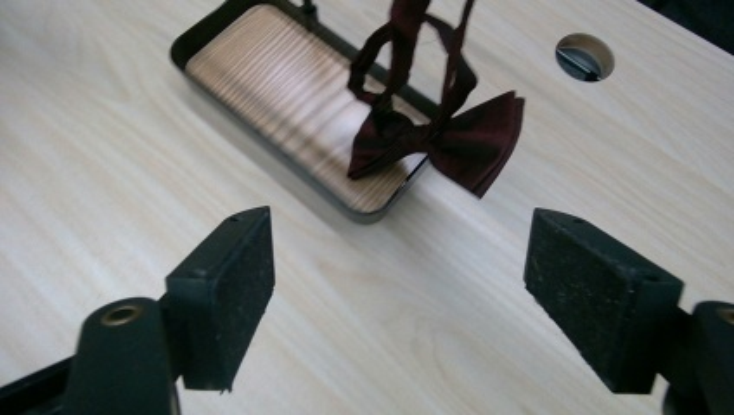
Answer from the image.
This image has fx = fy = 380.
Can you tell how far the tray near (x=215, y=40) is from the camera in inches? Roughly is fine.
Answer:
12 in.
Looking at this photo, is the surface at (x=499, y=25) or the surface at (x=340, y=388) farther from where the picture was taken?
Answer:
The surface at (x=499, y=25).
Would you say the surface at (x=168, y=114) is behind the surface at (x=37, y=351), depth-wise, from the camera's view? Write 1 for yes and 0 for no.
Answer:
1
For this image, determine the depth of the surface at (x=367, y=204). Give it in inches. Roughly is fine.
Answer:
10 in.
